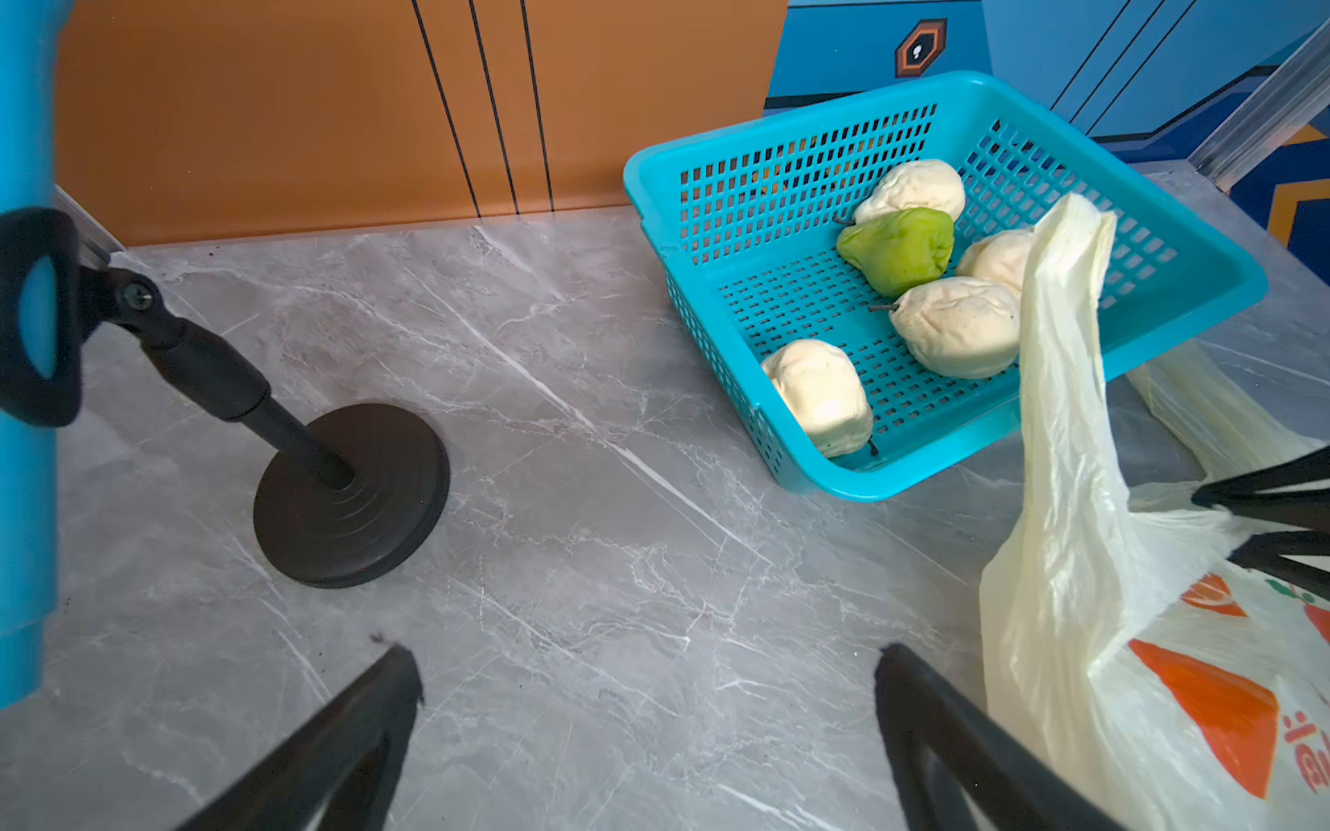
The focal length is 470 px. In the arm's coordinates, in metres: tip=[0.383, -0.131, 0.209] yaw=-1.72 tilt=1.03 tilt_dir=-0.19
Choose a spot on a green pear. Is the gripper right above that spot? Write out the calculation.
Green pear: at (900, 249)
Where the gripper would land: (629, 704)
Offset right in the image: about 0.208 m
Offset up in the image: about 0.291 m
Image right, in the arm's axes = (cos(yaw), sin(yaw)) = (cos(-1.72), sin(-1.72)) = (-0.149, -0.989)
Image up, in the arm's axes = (-sin(yaw), cos(yaw)) = (0.989, -0.149)
Move = offset right * image right + offset up * image up = 0.208 * (-0.149, -0.989) + 0.291 * (0.989, -0.149) = (0.257, -0.249) m
Goal = tip + move = (0.383, -0.131) + (0.257, -0.249) = (0.640, -0.380) m
Length of the move = sqrt(0.257^2 + (-0.249)^2) = 0.358 m
Lined up (within 0.02 m)? 0.358 >= 0.02, so no
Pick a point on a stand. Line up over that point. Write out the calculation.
Stand: at (352, 492)
Where the gripper would land: (629, 704)
Offset right in the image: about -0.177 m
Offset up in the image: about 0.107 m
Image right, in the arm's axes = (cos(yaw), sin(yaw)) = (cos(-1.72), sin(-1.72)) = (-0.149, -0.989)
Image up, in the arm's axes = (-sin(yaw), cos(yaw)) = (0.989, -0.149)
Move = offset right * image right + offset up * image up = -0.177 * (-0.149, -0.989) + 0.107 * (0.989, -0.149) = (0.132, 0.159) m
Goal = tip + move = (0.383, -0.131) + (0.132, 0.159) = (0.515, 0.028) m
Length of the move = sqrt(0.132^2 + 0.159^2) = 0.207 m
Lined up before the move (within 0.02 m)? 0.207 >= 0.02, so no
